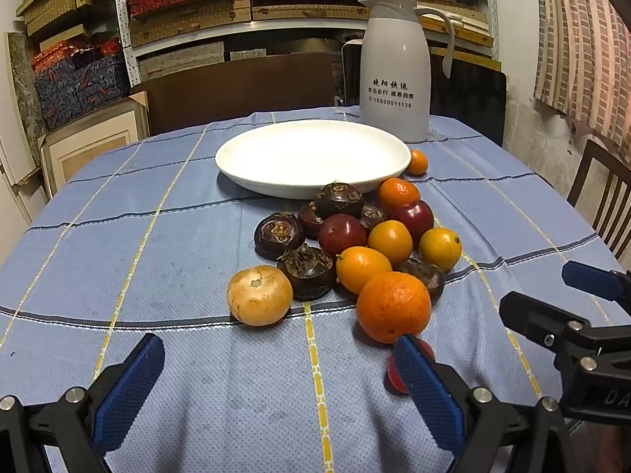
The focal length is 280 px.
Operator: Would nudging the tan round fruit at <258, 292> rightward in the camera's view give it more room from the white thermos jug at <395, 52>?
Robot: No
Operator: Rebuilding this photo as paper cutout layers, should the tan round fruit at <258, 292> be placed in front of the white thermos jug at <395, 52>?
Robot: Yes
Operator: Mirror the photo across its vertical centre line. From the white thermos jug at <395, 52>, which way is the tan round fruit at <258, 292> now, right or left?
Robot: Right
